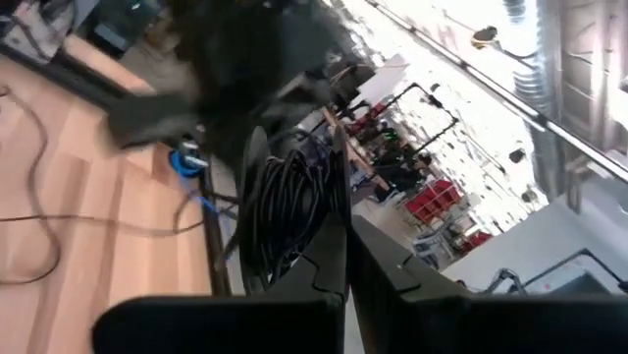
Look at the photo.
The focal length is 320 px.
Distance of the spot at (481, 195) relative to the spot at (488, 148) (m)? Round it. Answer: It comes to 0.7 m.
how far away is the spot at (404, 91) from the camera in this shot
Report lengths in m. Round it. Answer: Somewhere near 3.7 m.
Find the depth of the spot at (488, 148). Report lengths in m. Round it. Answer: Roughly 4.5 m from the viewpoint.
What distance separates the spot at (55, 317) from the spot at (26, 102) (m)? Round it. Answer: Estimated: 0.3 m.
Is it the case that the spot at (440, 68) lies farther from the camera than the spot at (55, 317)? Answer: Yes
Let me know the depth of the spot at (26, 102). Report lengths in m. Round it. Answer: Approximately 0.4 m.
